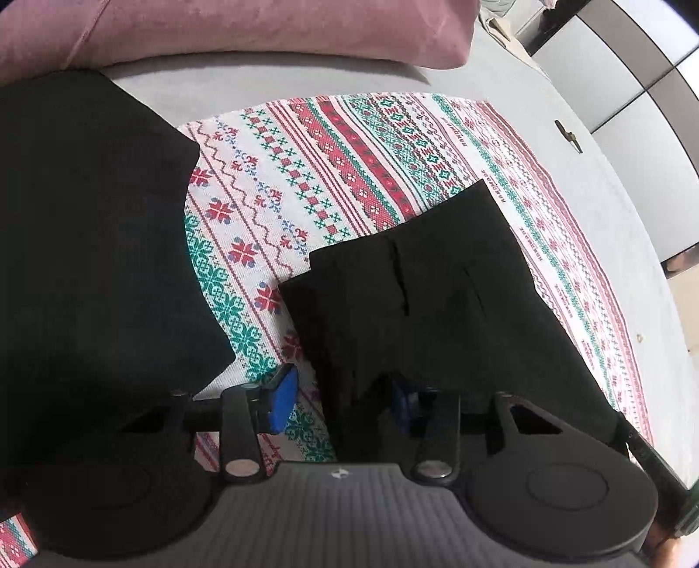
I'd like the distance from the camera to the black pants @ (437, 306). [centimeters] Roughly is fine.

18 cm from the camera.

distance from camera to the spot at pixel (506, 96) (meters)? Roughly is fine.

Somewhere near 0.44 m.

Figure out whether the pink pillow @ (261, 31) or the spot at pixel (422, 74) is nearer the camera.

The pink pillow @ (261, 31) is in front.

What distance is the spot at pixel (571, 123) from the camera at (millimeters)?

Its depth is about 680 mm.

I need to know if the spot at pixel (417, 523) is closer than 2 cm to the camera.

Nope.

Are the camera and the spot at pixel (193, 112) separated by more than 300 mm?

Nope.

